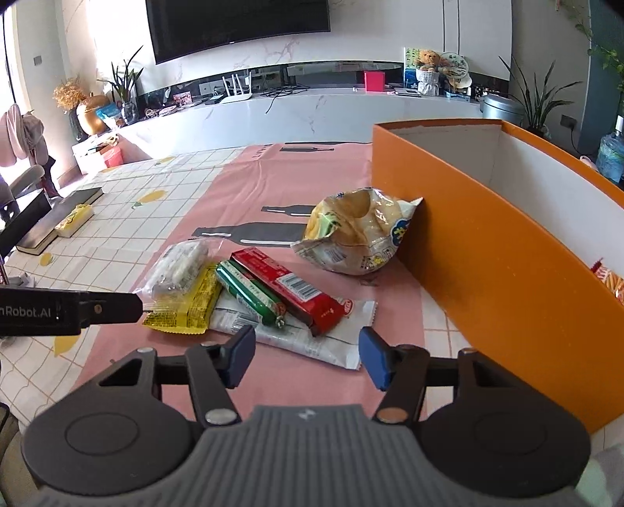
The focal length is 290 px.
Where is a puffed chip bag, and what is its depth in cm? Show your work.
Pixel: (357, 230)
Endpoints: (316, 205), (398, 247)
Size in pixels = sqrt((398 - 316)**2 + (247 - 205)**2) = 92 px
Actual size ~ 7.6 cm
Distance from the camera = focal length * actual size / size in pixels = 290 * 7.6 / 92 = 24.0 cm
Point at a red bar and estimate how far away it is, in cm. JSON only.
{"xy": [291, 291], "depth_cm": 22.6}
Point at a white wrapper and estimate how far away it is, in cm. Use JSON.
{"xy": [311, 341], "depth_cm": 21.3}
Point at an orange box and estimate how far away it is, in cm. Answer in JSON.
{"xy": [495, 265], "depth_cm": 16.1}
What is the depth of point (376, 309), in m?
0.240
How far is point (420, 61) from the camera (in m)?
1.377
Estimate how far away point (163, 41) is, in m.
1.391
